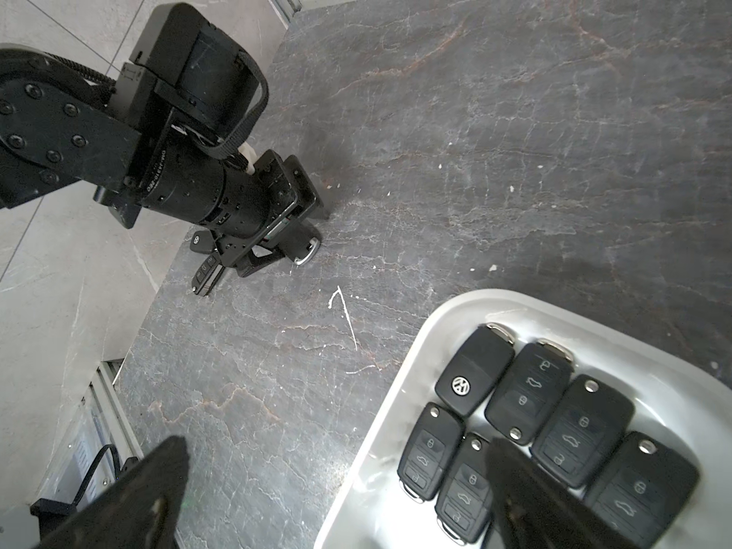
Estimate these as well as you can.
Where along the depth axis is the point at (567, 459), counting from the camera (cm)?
Approx. 20.2 centimetres.
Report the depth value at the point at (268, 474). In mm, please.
Approx. 316 millimetres.
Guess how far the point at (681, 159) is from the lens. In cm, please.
Approx. 23.5 centimetres.
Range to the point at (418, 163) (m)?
Approx. 0.335 metres.
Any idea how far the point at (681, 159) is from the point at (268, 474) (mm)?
Approx. 429 millimetres.
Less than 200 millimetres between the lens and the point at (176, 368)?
No.
